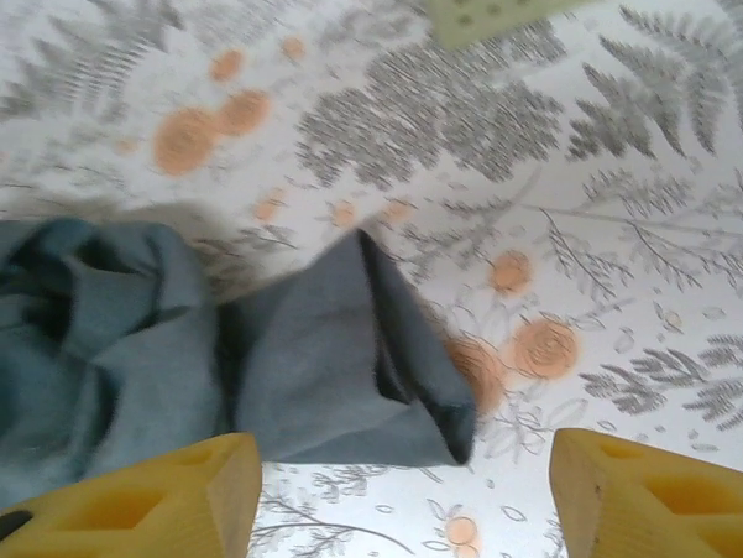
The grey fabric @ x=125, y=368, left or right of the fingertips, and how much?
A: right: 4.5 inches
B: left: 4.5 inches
B: left: 4.5 inches
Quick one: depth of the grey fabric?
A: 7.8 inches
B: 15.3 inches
A: 7.8 inches
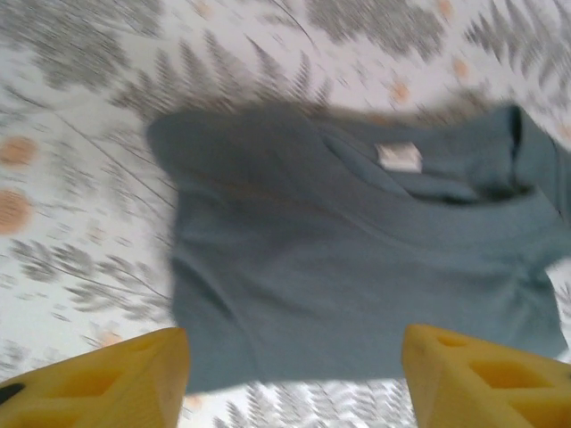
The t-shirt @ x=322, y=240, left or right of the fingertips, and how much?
right: 0.6 inches
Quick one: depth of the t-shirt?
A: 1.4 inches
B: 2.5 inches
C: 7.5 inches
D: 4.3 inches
C: 7.5 inches
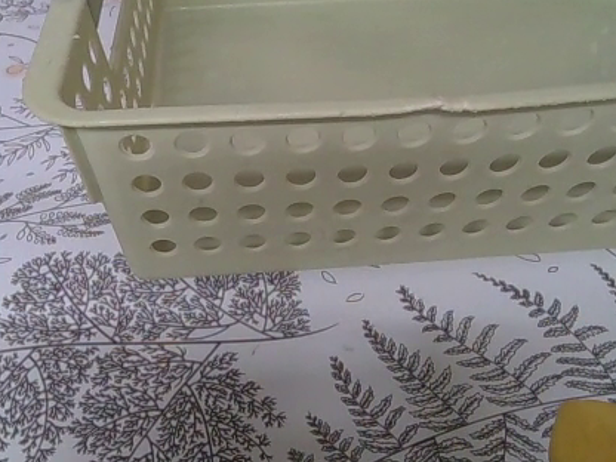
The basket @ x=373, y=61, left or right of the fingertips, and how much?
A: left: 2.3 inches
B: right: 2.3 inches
B: right: 2.3 inches
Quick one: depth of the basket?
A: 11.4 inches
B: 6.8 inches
A: 11.4 inches
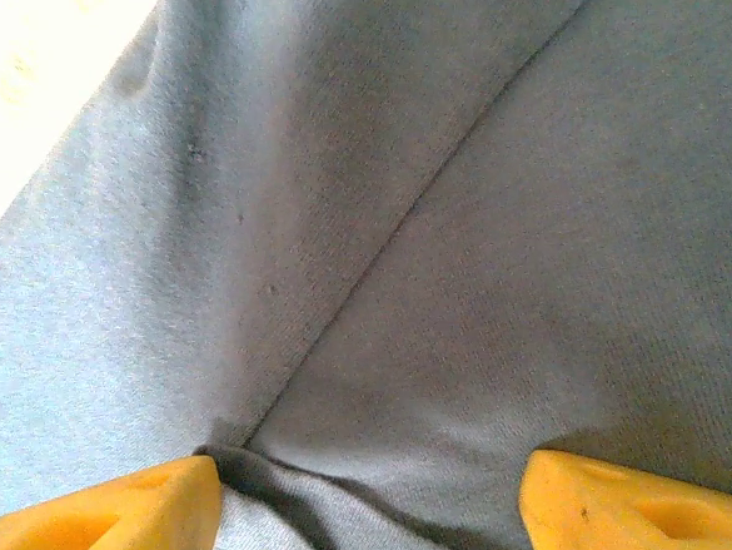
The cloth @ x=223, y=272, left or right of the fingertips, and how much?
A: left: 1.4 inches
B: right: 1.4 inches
A: left: 1.4 inches
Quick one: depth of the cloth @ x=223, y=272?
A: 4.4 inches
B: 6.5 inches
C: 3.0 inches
A: 4.4 inches
